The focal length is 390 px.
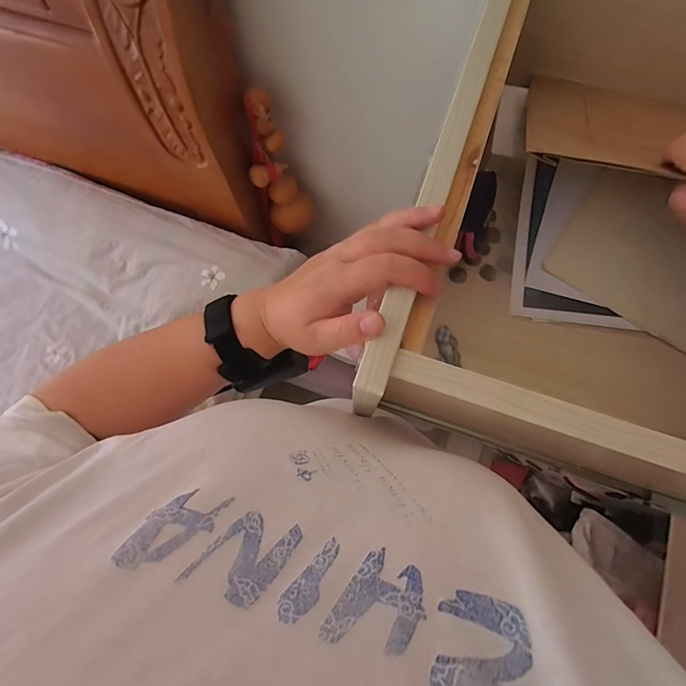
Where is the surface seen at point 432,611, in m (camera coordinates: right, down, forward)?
(0.038, 0.114, 0.167)

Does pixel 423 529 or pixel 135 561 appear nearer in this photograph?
pixel 135 561

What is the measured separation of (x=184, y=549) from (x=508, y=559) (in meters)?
0.153

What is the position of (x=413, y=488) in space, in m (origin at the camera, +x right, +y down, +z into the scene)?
(0.040, 0.083, 0.225)

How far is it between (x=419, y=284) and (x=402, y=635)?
18.1cm

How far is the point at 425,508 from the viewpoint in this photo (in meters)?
0.213

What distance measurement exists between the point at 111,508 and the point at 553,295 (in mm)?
410

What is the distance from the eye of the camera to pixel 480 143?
298mm

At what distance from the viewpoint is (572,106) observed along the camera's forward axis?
1.296 ft

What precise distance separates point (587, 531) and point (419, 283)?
2.017 feet

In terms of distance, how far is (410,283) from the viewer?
24.8 centimetres

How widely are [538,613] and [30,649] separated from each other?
0.197m

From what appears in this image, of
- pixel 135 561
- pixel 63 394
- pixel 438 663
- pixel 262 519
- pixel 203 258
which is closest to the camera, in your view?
pixel 438 663

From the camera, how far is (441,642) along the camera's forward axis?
6.16 inches

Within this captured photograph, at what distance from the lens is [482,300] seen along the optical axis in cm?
40.6

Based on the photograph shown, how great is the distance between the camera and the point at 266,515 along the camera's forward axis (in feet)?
0.663

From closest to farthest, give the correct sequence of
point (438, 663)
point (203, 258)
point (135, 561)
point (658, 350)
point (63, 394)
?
point (438, 663)
point (135, 561)
point (63, 394)
point (658, 350)
point (203, 258)

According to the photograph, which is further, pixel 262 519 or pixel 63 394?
pixel 63 394

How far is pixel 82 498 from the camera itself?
0.673 feet

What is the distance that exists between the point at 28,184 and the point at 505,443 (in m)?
1.068

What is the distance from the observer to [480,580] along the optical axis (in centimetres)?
18.1

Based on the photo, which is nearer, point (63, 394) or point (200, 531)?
point (200, 531)

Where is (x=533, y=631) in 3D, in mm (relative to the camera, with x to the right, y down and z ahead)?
(78, 119, 162)
